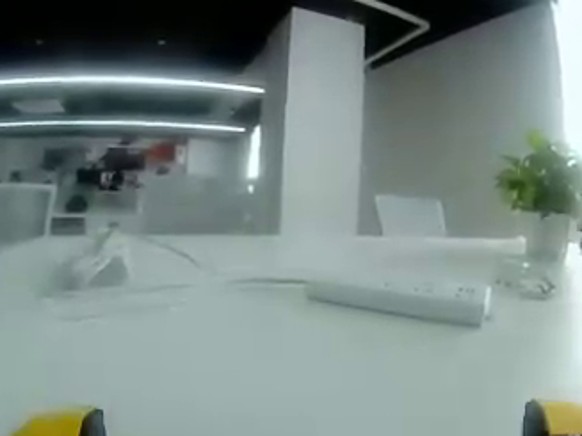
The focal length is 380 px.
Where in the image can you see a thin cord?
(178,251)

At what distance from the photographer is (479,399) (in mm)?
192

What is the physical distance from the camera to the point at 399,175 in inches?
123.18

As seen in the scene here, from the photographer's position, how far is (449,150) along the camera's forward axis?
2.588 meters

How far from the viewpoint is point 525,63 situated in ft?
6.225

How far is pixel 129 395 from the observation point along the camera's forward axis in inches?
7.42

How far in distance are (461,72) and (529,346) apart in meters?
2.700

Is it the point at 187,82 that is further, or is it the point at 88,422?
the point at 187,82

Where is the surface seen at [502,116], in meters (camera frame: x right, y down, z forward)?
(1.370, -0.671, 2.114)

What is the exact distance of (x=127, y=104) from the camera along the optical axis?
403.8 centimetres

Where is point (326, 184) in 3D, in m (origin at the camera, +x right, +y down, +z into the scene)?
(0.295, -0.281, 3.123)

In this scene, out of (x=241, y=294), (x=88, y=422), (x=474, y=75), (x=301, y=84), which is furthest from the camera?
(x=301, y=84)

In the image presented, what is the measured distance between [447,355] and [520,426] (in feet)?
0.372

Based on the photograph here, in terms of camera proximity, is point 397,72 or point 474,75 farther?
point 397,72

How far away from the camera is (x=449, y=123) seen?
8.495 feet

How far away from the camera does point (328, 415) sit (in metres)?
0.185

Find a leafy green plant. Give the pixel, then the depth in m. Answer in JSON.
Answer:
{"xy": [543, 182], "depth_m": 0.871}

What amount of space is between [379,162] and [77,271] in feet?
10.523

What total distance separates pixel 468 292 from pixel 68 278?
460 mm
